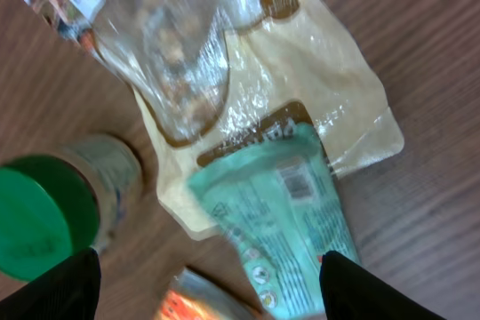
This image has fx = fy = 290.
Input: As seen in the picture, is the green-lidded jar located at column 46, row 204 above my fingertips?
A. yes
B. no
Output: A
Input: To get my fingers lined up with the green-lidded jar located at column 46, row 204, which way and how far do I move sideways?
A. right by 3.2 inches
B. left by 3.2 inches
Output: B
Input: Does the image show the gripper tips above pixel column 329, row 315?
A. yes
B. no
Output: A
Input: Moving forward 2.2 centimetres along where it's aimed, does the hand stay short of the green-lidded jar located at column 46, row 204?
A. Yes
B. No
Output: A
